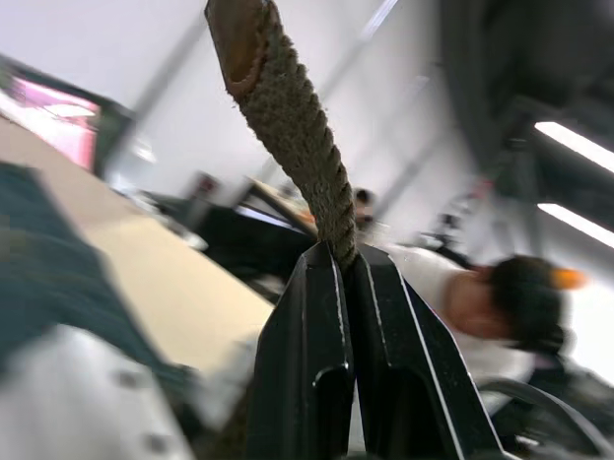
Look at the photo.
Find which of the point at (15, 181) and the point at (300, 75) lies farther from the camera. The point at (15, 181)
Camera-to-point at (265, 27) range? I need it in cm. 7.2 centimetres
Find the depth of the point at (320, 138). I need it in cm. 7.5 centimetres
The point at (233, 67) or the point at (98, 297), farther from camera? The point at (98, 297)
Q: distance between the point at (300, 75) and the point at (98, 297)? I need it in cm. 36.5 centimetres
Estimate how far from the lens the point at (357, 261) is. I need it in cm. 8.2 centimetres
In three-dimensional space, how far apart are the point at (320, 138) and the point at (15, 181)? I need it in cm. 50.9 centimetres
